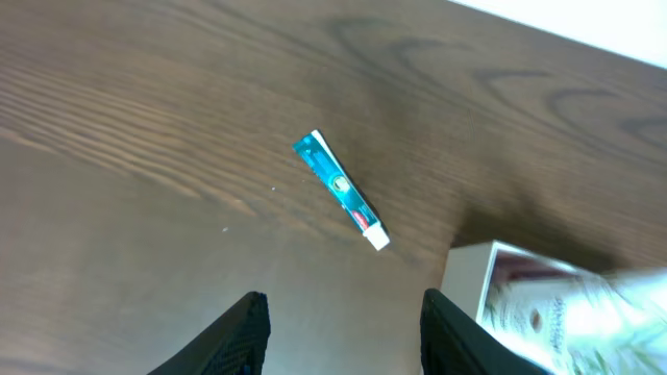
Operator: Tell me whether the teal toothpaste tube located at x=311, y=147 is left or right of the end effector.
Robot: left
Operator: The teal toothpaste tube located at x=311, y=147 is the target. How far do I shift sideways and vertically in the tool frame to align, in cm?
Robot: left 2.7 cm / down 4.9 cm
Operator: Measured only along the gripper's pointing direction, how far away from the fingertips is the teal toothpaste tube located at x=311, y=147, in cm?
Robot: 27.6 cm
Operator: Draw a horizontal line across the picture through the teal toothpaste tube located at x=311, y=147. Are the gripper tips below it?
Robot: yes
